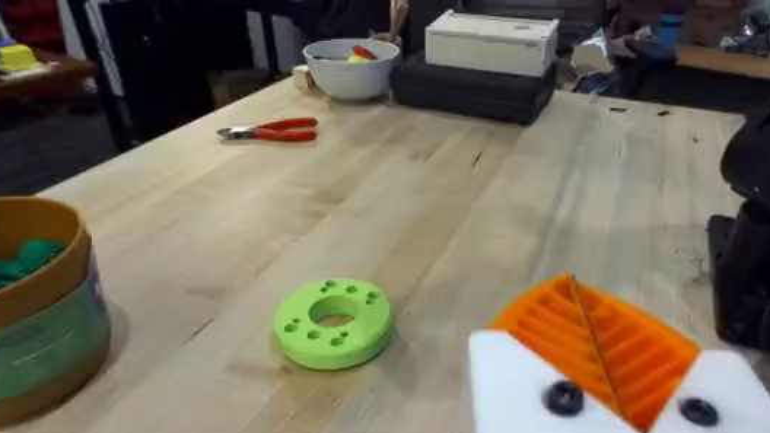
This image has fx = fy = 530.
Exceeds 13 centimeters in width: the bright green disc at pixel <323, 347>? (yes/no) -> No
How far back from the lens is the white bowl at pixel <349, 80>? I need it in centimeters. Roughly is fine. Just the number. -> 80
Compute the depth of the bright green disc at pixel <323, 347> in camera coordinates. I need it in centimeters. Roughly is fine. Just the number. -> 37
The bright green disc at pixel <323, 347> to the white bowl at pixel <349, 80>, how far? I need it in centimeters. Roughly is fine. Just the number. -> 55
